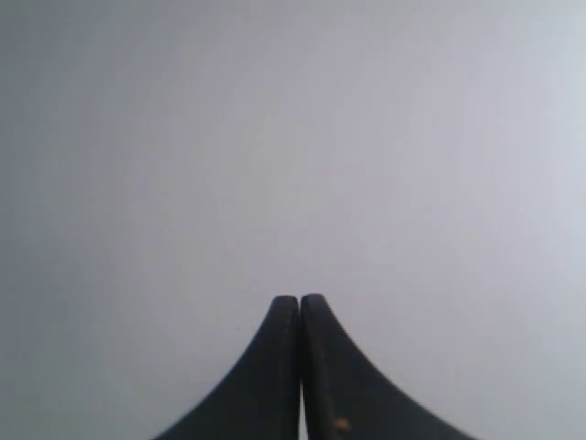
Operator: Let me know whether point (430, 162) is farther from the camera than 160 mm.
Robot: yes
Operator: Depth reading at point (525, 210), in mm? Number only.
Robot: 368
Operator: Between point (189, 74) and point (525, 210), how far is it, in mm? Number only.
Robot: 305
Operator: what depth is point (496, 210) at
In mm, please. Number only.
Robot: 370
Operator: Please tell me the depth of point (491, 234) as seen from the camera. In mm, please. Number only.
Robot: 369
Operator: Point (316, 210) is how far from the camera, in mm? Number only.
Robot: 383
